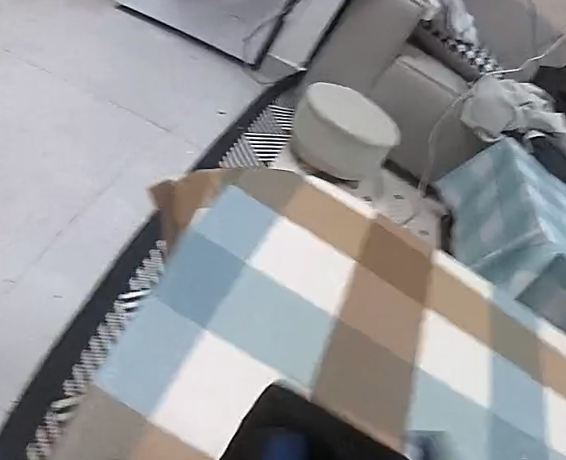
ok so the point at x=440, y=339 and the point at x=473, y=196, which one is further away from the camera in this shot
point at x=473, y=196

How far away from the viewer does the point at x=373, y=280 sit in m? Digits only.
0.353

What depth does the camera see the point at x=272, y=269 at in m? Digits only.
0.316

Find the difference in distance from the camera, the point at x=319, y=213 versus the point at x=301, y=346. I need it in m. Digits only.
0.105

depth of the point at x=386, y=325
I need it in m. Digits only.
0.325

